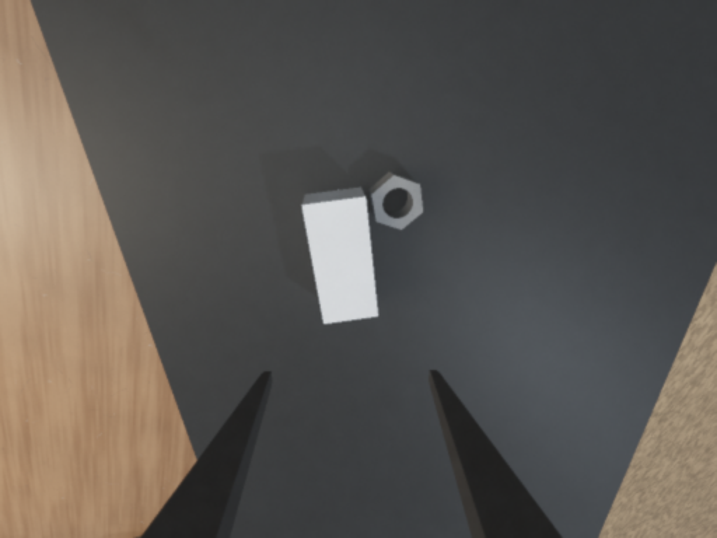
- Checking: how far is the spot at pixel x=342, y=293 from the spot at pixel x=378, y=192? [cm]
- 5.7 cm
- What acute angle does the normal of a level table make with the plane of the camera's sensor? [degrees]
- 65°
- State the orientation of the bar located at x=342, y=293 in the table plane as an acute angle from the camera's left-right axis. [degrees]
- 84°
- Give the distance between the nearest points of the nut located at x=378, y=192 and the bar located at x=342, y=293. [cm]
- 0.4 cm
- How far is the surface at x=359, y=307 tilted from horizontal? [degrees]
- 0°
